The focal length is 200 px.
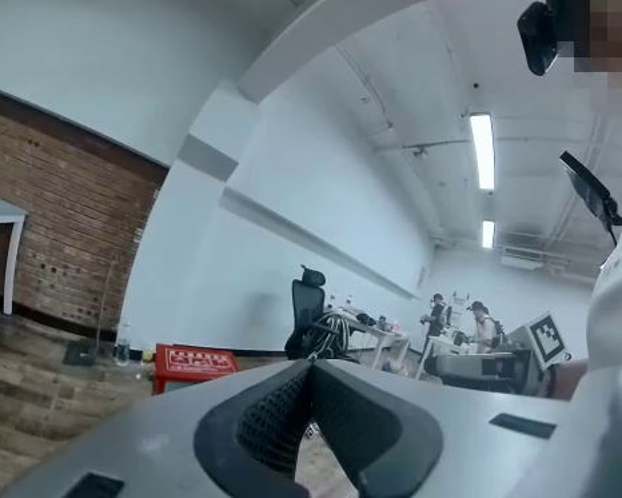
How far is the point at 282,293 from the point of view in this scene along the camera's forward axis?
2150 mm

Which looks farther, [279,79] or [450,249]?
[450,249]

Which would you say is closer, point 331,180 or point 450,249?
point 331,180

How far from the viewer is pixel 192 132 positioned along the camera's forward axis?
1.095 m

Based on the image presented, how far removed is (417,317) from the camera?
5060mm

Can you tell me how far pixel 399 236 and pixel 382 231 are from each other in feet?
2.372

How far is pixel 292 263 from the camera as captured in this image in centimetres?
220.3

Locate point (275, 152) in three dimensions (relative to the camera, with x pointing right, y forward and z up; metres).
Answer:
(-0.315, 1.729, 0.875)

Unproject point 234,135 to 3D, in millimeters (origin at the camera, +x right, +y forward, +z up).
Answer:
(-539, 1288, 815)

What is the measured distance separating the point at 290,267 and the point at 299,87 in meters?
1.928

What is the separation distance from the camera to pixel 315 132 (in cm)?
201.6

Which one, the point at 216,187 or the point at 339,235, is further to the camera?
the point at 339,235

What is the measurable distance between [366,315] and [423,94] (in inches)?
100.71

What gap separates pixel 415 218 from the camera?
13.628 feet

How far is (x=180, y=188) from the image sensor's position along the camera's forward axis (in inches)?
48.69

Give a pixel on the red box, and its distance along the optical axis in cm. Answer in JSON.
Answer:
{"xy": [192, 363], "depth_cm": 66.7}

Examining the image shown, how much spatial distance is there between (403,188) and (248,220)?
119.36 inches

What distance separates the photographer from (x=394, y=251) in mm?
3584
